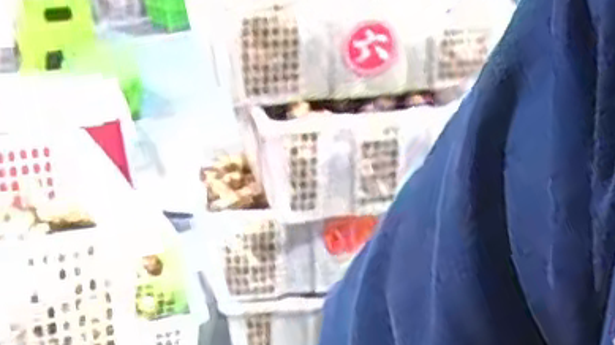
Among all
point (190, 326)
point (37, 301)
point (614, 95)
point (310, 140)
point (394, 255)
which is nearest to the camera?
point (614, 95)

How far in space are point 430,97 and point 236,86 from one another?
787 mm

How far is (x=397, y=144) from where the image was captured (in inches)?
53.10

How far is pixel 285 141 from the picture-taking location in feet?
4.424

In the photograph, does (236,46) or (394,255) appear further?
(236,46)

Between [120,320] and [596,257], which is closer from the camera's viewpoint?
[596,257]

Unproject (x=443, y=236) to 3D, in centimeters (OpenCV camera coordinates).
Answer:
(4.2, 2.0, 28.3)

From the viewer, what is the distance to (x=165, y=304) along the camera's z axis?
1.536 m

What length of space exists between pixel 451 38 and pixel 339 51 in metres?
0.181

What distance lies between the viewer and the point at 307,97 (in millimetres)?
1343

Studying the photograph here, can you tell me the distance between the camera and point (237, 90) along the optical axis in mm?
2102

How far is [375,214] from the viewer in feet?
4.790

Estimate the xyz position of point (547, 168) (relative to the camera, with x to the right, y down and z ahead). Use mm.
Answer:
(63, -1, 238)

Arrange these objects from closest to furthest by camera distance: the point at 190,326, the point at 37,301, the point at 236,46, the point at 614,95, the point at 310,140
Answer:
the point at 614,95 < the point at 37,301 < the point at 310,140 < the point at 190,326 < the point at 236,46

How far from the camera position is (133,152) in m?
2.185

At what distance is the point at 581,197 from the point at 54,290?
2.675ft

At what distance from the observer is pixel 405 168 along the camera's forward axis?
136.2 cm

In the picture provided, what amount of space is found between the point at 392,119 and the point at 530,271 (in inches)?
43.82

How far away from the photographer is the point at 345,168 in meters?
1.339

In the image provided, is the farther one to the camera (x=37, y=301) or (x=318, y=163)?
(x=318, y=163)

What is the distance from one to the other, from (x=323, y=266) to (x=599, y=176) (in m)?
1.298

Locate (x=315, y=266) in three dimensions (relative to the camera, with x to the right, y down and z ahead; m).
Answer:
(0.013, 0.154, 1.503)
